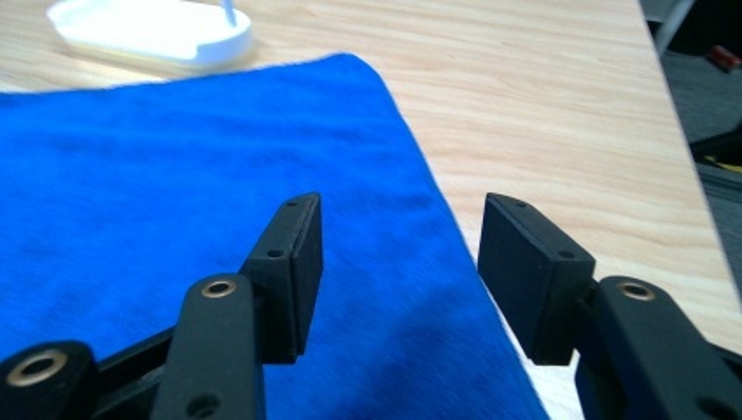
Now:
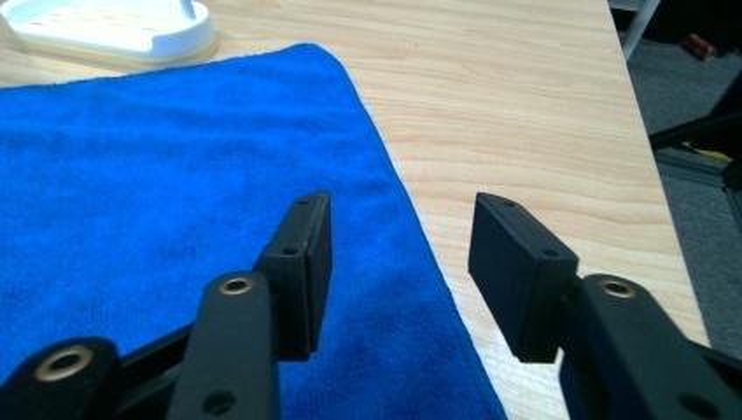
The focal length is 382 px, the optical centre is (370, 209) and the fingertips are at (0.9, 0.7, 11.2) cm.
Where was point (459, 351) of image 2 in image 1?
[509, 370]
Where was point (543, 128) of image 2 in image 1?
[583, 145]
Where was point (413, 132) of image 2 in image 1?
[453, 145]
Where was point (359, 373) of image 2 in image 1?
[410, 388]
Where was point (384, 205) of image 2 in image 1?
[427, 219]
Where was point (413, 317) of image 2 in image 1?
[462, 334]
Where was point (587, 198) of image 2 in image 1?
[631, 219]
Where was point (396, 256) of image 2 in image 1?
[442, 271]
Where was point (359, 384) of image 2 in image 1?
[410, 399]
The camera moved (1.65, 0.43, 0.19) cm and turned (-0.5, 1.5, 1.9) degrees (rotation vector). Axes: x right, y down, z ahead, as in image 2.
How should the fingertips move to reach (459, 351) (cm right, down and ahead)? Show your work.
In image 1: (509, 370)
Lens distortion: small
With the camera's turn undone = (509, 370) rotated by (0.5, -1.5, -1.9) degrees = (502, 360)
Parallax in x = 502 - 459 = 43 px
Pixels from centre = 502 - 370 = 132 px
Depth = (focal length × move right - pixels from centre × move ahead) / parallax = (382 × 1.65 - 132 × 0.19) / 43 = (630.3 - 25.08) / 43 = 605.22 / 43 = 14.1 cm
Right of the camera = (x - centre x) × depth / focal length = (459 - 370) × 14.1 / 382 = 3.3 cm
Down from the camera = (y - centre y) × depth / focal length = (351 - 209) × 14.1 / 382 = 5.2 cm
Offset = (right, down, depth) - fingertips = (3.3, 5.2, 14.1) - (0.9, 0.7, 11.2) = (2.4, 4.5, 2.9) cm
Between the fingers? no
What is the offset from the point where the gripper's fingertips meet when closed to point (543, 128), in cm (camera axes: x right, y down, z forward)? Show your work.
In image 1: (583, 145)
Lens distortion: small
With the camera's turn undone = (583, 145) rotated by (0.5, -1.5, -1.9) degrees = (568, 136)
Parallax in x = 568 - 543 = 25 px
Pixels from centre = 568 - 370 = 198 px
Depth = (focal length × move right - pixels from centre × move ahead) / parallax = (382 × 1.65 - 198 × 0.19) / 25 = (630.3 - 37.62) / 25 = 592.68 / 25 = 23.7 cm
Right of the camera = (x - centre x) × depth / focal length = (543 - 370) × 23.7 / 382 = 10.7 cm
Down from the camera = (y - centre y) × depth / focal length = (128 - 209) × 23.7 / 382 = -5.0 cm
Offset = (right, down, depth) - fingertips = (10.7, -5.0, 23.7) - (0.9, 0.7, 11.2) = (9.8, -5.7, 12.5) cm
Between the fingers? no
